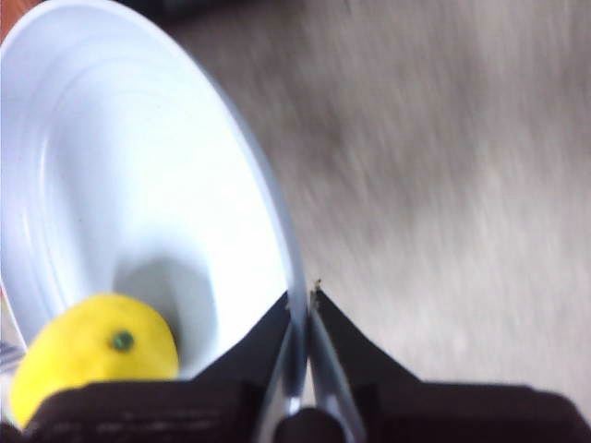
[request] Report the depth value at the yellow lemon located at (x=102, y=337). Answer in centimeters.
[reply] 16.6 centimetres.
